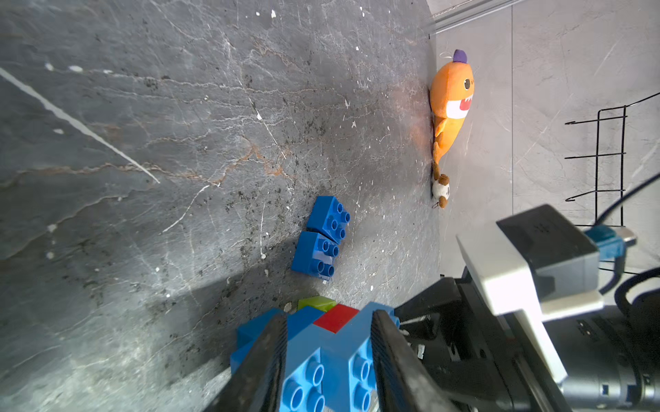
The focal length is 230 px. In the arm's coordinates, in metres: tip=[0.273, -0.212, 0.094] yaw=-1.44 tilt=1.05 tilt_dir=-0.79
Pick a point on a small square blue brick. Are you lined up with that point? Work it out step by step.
Small square blue brick: pixel (328, 220)
Where the gripper would land if lowered vertically: (223, 292)
Error right in the picture ≈ 0.080 m
Error up in the picture ≈ 0.041 m
Picture right, in the arm's axes = (cos(yaw), sin(yaw)) = (cos(-1.44), sin(-1.44)) = (0.130, -0.991)
Picture up, in the arm's axes = (-sin(yaw), cos(yaw)) = (0.991, 0.130)
Move = error right × picture right + error up × picture up = 0.080 × (0.130, -0.991) + 0.041 × (0.991, 0.130) = (0.051, -0.074) m
New position = tip + move = (0.273, -0.212) + (0.051, -0.074) = (0.324, -0.286) m
Distance to move = √(0.051² + (-0.074)²) = 0.090 m
Lined up (within 0.02 m)? 0.090 ≥ 0.02, so no
